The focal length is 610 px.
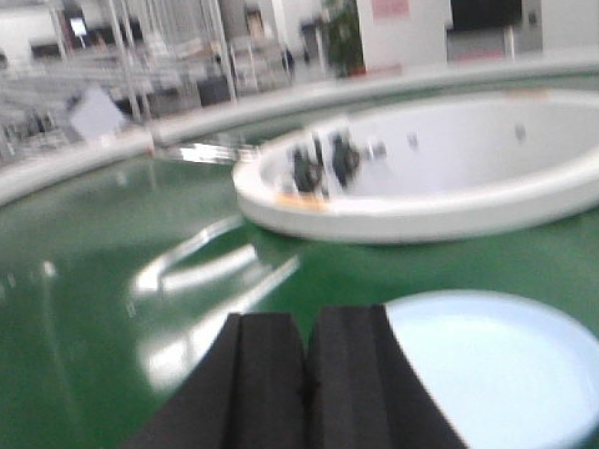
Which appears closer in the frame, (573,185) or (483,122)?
(573,185)

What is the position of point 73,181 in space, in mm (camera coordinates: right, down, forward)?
(-453, -87, 1239)

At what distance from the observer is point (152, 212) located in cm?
93.3

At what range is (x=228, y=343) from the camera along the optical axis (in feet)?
0.36

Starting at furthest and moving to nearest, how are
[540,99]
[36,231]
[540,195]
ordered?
[540,99] → [36,231] → [540,195]

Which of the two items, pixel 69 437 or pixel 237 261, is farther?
pixel 237 261

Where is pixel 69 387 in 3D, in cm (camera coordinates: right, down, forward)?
(-18.4, 13.0, 50.4)

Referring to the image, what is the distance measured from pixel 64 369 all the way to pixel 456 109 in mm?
879

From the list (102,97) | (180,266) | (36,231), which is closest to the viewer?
(180,266)

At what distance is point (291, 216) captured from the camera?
28.41 inches

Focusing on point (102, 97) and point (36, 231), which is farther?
point (102, 97)

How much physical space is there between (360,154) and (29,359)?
0.73 metres

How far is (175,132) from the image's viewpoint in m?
1.48

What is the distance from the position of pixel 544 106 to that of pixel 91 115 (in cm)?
125.0

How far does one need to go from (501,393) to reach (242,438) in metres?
0.35

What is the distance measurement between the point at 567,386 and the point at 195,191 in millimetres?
715

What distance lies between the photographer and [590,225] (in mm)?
629

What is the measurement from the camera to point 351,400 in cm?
9.2

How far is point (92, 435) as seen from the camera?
1.438 feet

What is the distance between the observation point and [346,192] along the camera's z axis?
1150 millimetres

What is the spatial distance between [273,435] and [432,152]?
114.7 centimetres

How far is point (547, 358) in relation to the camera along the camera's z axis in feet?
1.40

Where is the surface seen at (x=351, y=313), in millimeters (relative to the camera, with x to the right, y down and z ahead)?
(10, 16, 114)
